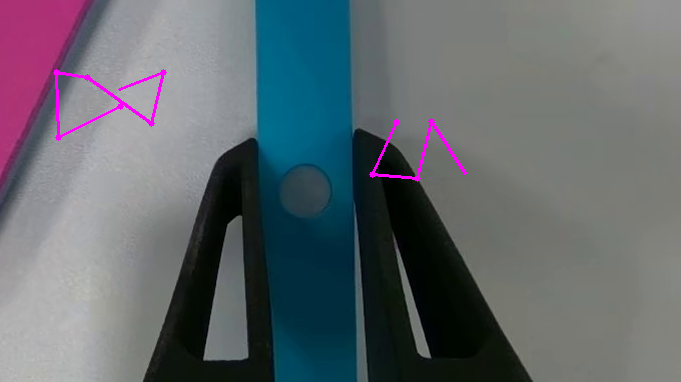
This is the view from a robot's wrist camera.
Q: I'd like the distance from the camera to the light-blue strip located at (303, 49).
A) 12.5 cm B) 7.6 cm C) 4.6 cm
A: A
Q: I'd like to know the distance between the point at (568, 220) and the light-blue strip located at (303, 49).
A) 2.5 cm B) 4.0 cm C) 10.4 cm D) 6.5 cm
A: D
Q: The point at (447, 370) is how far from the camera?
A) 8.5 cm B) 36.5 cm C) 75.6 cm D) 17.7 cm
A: A
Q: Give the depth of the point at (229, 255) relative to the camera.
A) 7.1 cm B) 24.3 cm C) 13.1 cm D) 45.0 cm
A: C
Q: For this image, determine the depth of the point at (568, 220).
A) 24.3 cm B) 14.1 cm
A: B
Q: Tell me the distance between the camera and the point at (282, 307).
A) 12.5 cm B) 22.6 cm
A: A
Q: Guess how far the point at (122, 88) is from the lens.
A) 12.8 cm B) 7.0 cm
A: A
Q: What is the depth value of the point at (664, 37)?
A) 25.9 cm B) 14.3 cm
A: B
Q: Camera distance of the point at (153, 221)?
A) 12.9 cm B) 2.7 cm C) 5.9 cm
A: A
